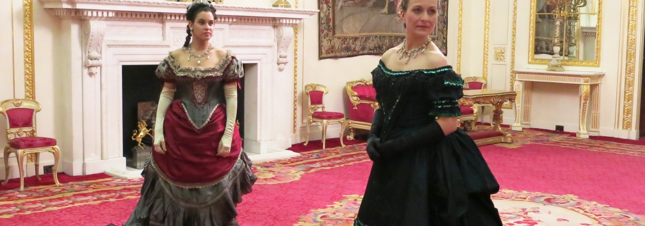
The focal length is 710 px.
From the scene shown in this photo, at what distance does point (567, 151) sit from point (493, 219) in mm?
5831

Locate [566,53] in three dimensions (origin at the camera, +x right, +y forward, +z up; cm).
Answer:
(341, 992, 83)

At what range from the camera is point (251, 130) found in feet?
25.7

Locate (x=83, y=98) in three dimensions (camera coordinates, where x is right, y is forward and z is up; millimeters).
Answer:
(-2140, 6363, 129)

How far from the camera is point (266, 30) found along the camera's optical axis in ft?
25.4

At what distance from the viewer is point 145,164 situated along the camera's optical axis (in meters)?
4.26

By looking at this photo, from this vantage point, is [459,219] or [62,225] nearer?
[459,219]

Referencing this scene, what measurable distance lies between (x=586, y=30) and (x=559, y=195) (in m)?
4.54

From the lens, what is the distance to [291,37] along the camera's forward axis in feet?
25.8

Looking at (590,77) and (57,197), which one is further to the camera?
(590,77)

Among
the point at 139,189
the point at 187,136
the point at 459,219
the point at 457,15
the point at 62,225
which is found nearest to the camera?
the point at 459,219

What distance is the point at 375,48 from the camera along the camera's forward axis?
30.8ft

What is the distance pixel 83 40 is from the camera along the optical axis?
630cm

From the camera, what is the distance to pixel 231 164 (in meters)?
4.09

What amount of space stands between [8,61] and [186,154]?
2997mm

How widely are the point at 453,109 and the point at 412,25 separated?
1.15 ft

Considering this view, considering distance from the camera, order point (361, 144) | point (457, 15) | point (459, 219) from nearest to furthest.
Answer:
point (459, 219) < point (361, 144) < point (457, 15)

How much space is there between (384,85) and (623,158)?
5.83m

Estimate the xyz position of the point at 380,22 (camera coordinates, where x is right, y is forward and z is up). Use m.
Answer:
(0.77, 9.41, 1.20)

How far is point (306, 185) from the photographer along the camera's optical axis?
20.0 feet

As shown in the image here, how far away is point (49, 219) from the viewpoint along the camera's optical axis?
4859 millimetres

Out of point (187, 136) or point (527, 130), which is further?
point (527, 130)

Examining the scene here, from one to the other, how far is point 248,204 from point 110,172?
1.79 m
